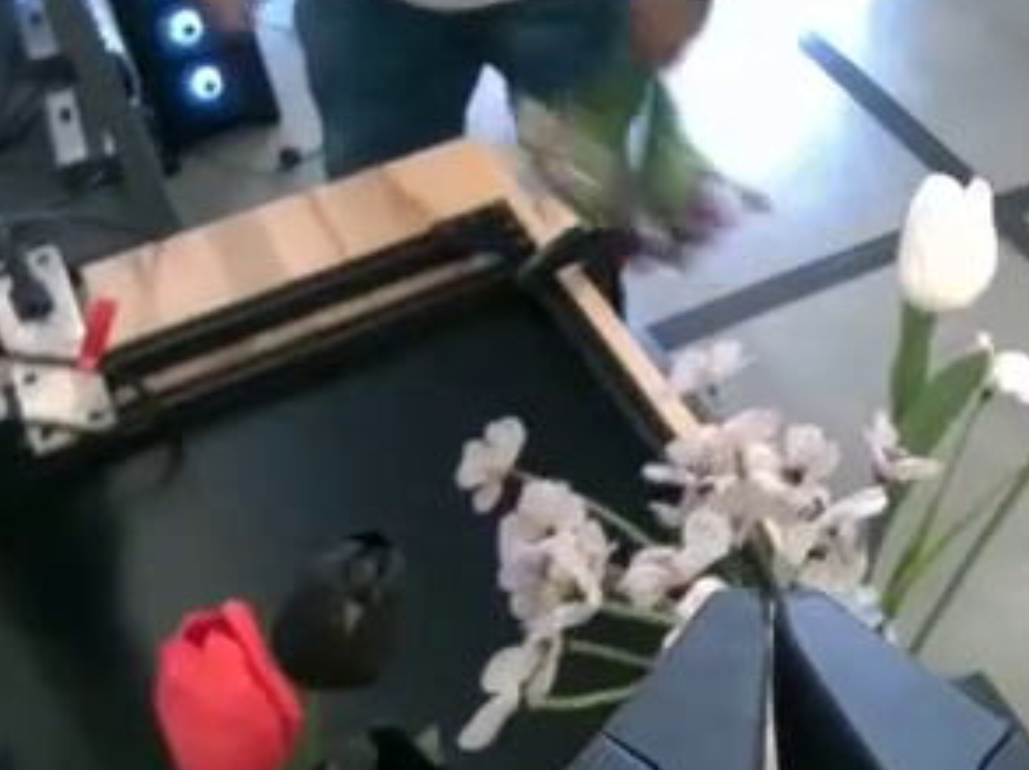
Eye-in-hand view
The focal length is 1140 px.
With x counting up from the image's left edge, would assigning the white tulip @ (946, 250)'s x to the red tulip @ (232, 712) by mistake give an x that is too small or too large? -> Too large.
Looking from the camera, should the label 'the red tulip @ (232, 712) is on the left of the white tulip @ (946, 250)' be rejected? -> No.
